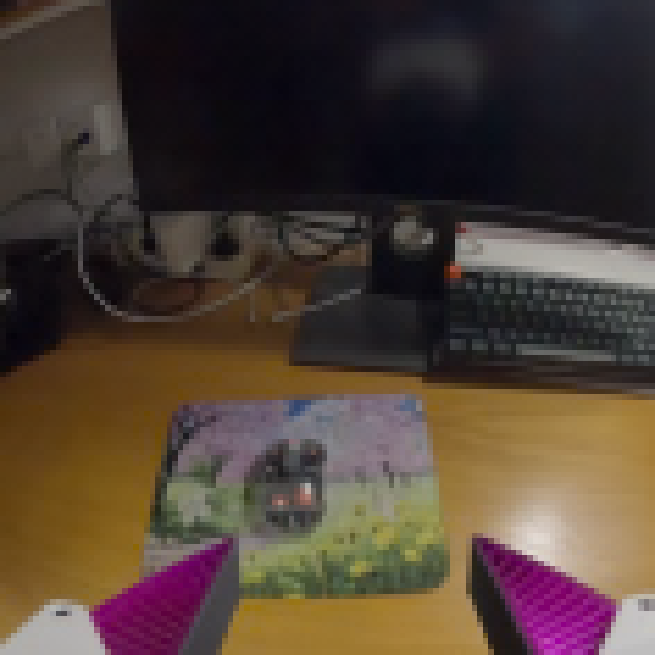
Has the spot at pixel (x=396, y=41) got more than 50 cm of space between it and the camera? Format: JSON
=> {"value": false}
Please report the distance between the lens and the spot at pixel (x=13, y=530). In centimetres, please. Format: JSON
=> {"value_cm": 39.2}
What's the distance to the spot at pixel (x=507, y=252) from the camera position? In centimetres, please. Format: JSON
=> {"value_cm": 61.4}
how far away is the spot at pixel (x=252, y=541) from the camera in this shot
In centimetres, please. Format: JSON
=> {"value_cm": 38.9}
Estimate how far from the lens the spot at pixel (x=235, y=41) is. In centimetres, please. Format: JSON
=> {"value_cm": 35.7}
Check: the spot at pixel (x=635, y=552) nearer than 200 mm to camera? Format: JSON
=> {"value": false}
